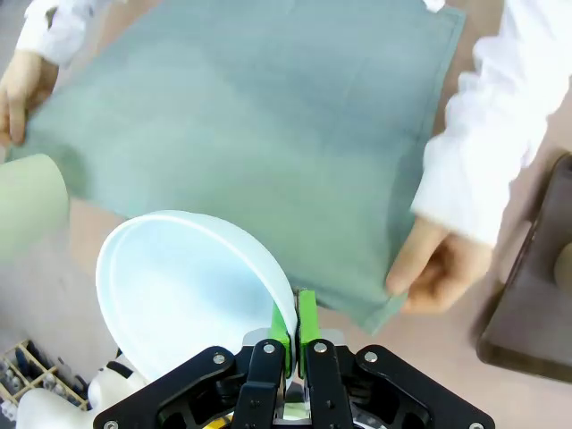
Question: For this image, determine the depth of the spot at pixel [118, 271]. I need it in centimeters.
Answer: 16.5

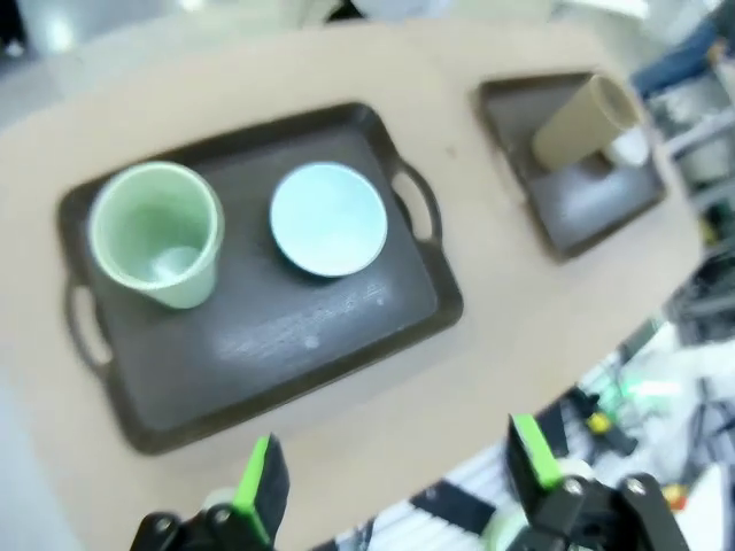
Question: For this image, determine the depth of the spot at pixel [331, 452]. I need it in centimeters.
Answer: 41.9

